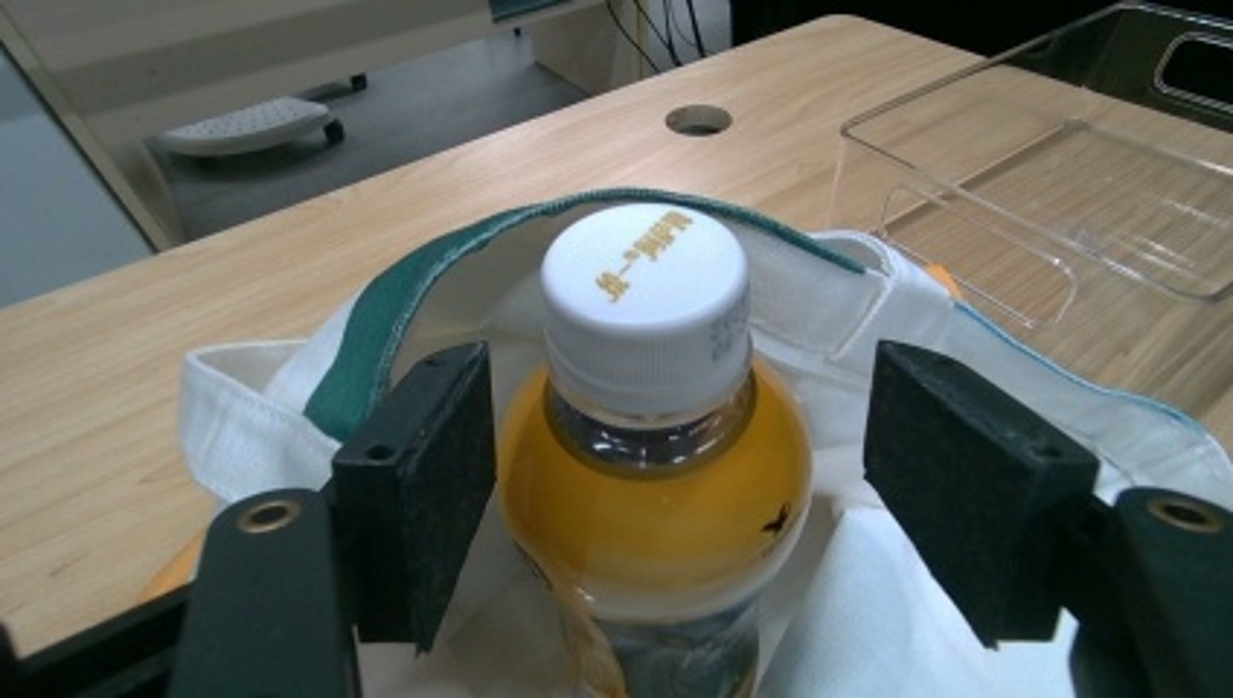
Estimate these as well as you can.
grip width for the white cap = 2.8 cm
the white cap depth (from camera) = 8.5 cm
